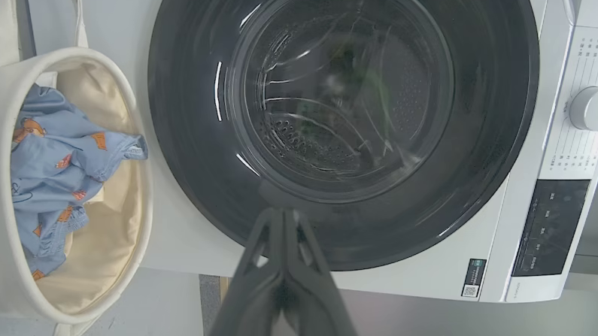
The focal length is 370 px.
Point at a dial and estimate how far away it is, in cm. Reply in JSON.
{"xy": [593, 105], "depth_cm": 40.0}
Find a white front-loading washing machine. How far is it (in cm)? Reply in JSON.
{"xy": [373, 60], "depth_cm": 49.7}
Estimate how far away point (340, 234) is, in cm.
52.5
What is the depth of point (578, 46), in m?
0.398
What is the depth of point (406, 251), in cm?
49.7
